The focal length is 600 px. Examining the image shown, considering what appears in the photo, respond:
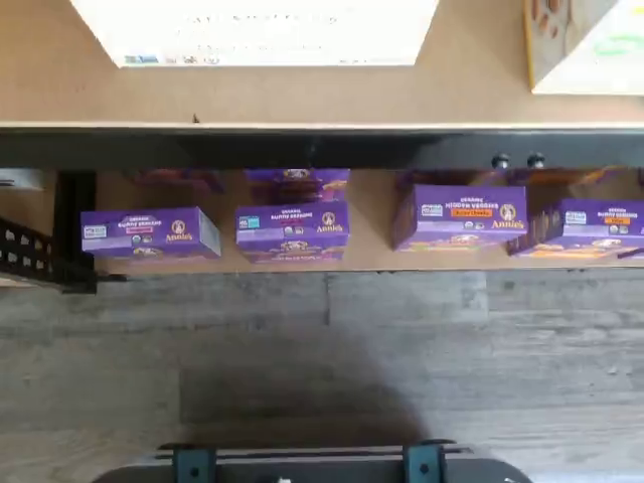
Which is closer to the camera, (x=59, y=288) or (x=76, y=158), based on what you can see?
(x=76, y=158)

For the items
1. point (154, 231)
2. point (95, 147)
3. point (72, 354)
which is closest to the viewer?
point (95, 147)

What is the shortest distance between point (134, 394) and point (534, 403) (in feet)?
2.147

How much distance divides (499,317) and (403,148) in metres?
0.755

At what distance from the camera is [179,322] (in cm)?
101.0

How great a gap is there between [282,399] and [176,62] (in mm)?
781

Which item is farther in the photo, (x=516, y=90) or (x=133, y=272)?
(x=133, y=272)

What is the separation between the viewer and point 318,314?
1.015 meters

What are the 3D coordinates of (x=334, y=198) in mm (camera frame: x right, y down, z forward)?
(6, -81, 915)

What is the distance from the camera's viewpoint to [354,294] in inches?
40.18

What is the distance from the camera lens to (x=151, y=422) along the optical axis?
98.7 cm

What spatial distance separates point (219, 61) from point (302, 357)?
0.766 meters

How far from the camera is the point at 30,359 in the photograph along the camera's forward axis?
999 millimetres

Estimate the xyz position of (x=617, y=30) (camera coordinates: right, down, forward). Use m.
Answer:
(0.108, -0.084, 0.230)

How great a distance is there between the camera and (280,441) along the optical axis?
98.5 centimetres

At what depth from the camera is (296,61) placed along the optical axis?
288mm

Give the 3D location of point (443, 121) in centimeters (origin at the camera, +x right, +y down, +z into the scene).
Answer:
(5.4, -6.3, 29.4)

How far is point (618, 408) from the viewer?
3.298 ft

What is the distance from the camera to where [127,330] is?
1.007m

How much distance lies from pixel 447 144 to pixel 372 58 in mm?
62

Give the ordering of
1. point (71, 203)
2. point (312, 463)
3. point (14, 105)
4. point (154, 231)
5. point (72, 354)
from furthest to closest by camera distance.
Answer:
point (72, 354) > point (71, 203) > point (154, 231) > point (312, 463) > point (14, 105)

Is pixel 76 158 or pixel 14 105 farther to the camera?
pixel 76 158

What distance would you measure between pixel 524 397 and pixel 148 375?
61.8 cm
